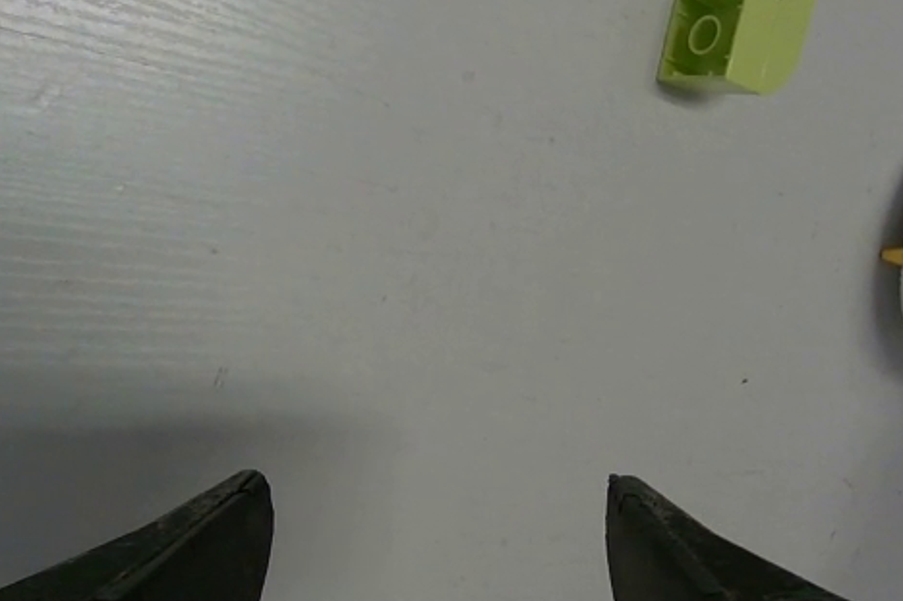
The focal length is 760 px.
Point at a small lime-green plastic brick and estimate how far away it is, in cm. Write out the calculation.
Pixel: (737, 31)
Edge pixels: (673, 5), (805, 34)
Apparent size = √((805 − 673)² + (34 − 5)²) = 135 px
Physical size ≈ 4.9 cm
Depth = focal length × physical size ÷ apparent size = 760 × 4.9 ÷ 135 = 27.6 cm
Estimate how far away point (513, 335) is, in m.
0.284
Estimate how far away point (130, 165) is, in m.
0.192
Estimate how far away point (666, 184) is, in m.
0.304
